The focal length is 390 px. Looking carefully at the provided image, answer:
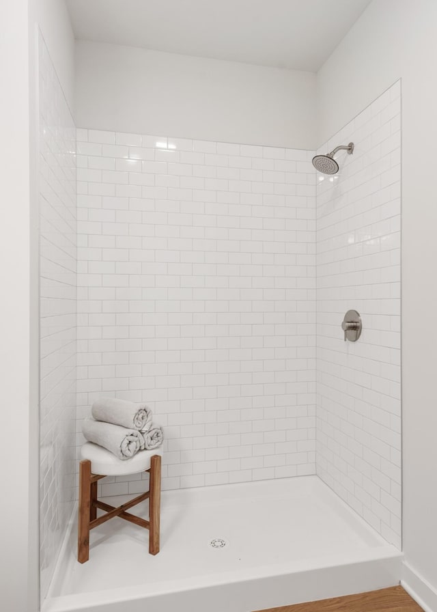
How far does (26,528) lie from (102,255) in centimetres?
139

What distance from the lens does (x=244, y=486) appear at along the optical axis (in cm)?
239

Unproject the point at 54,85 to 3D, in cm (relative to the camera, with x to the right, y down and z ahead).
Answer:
(-70, -94, 167)

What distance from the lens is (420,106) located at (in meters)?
1.59

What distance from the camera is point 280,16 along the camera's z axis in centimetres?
201

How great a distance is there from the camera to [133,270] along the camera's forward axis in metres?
2.27

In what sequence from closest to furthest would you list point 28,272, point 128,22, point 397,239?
point 28,272 < point 397,239 < point 128,22

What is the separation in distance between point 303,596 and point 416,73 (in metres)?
2.25

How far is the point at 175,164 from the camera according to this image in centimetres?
232

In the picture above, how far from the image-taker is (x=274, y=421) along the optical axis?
8.11 ft

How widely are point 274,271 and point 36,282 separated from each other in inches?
58.6

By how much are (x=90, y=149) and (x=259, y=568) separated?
7.44ft

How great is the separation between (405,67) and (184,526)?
8.05 feet

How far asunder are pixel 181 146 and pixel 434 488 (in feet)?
7.00

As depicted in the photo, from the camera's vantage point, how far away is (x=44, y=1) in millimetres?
1503

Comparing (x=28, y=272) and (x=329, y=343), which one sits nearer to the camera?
(x=28, y=272)

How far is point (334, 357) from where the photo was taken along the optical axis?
2291 millimetres

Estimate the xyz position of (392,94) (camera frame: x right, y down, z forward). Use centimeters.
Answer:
(79, -96, 176)

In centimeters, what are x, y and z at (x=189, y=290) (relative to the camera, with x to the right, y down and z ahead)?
(-17, -9, 234)

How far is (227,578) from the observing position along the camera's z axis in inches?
62.8

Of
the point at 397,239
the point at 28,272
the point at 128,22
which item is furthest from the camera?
the point at 128,22

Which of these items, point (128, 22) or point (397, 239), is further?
point (128, 22)
